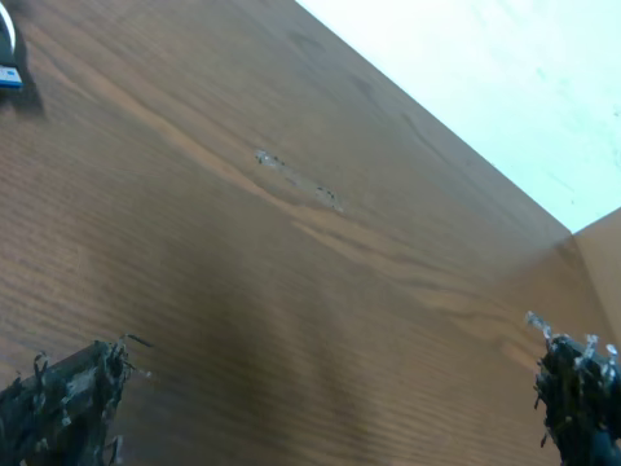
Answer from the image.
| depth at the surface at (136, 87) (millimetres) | 274 |
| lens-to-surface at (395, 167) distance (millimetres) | 432 |
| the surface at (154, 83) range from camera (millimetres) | 286 |
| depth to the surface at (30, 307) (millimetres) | 172 |
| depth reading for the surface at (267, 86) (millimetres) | 370 |
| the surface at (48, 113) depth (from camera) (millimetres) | 225 |
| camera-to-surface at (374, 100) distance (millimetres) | 496 |
